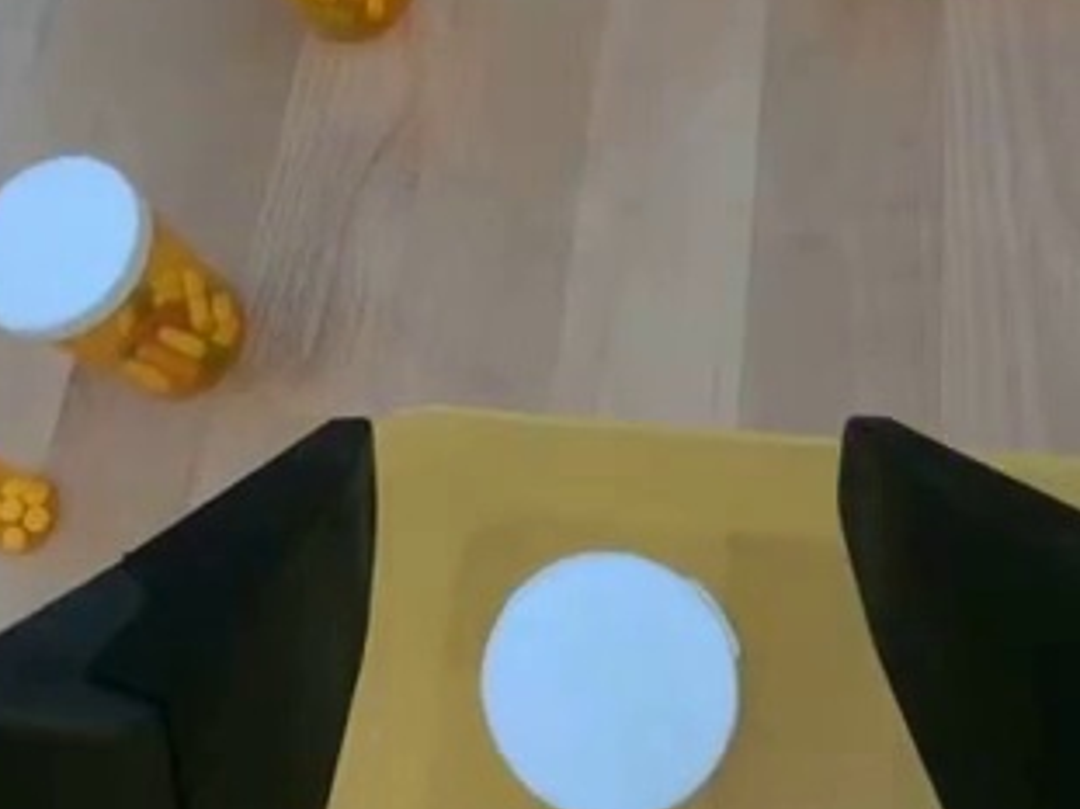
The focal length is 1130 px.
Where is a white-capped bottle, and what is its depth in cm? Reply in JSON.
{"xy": [612, 678], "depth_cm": 19.3}
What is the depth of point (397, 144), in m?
0.326
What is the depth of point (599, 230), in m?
0.302
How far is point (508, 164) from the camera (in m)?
0.316
